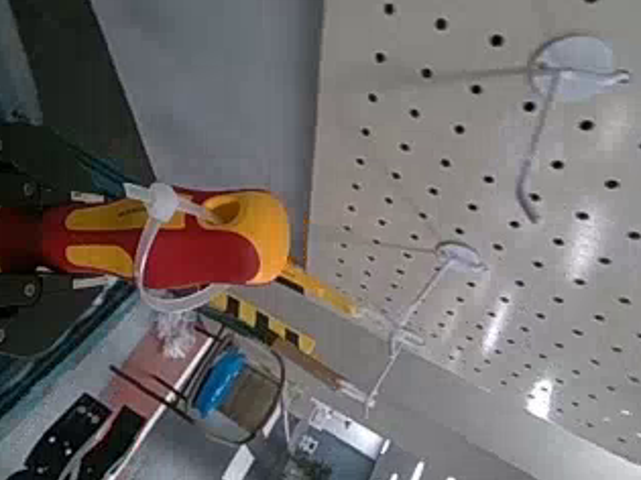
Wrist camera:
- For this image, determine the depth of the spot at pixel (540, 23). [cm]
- About 21.4 cm.
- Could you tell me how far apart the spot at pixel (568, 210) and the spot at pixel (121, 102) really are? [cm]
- About 45.7 cm.
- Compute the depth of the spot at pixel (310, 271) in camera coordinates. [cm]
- About 50.4 cm.
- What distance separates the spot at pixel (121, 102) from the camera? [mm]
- About 492 mm.
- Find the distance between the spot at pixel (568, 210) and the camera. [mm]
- About 283 mm.
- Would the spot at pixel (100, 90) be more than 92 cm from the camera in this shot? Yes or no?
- No.
